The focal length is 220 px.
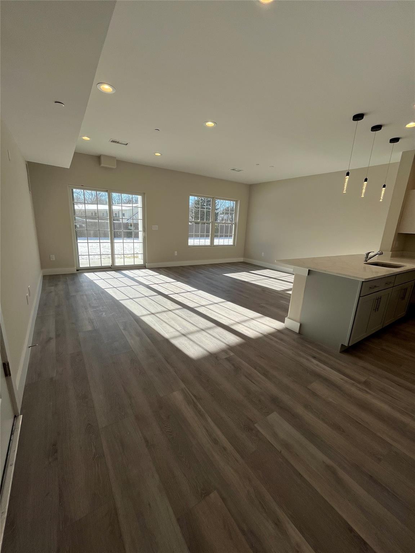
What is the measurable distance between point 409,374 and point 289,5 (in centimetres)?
324

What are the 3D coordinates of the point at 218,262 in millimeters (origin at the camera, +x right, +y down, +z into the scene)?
(394, -511, 7859)

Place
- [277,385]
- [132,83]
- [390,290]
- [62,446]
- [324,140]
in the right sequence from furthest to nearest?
[324,140] > [390,290] > [132,83] > [277,385] > [62,446]

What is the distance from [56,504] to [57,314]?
8.43 feet

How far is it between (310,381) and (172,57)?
318 centimetres

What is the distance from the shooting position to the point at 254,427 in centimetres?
153

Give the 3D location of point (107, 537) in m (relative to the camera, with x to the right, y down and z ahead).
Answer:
(-0.44, 1.15, 0.97)

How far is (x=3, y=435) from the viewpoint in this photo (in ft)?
4.04

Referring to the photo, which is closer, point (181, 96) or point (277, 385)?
point (277, 385)

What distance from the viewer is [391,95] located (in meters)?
2.34

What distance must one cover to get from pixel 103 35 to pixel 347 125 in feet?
10.4

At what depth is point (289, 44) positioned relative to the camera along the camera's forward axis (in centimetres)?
177

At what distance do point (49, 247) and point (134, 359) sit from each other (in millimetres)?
4393

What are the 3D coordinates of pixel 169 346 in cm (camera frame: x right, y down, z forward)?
(-43, 79, 247)

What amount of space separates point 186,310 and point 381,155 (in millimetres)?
4751

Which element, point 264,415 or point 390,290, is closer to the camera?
point 264,415

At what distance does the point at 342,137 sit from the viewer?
3.46m

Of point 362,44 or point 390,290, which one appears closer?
point 362,44

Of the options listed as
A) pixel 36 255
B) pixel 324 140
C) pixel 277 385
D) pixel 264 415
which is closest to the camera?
pixel 264 415

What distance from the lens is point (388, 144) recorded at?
3.66 meters

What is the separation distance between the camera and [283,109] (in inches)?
107

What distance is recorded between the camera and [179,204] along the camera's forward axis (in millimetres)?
6641

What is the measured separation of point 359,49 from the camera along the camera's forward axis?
1786mm
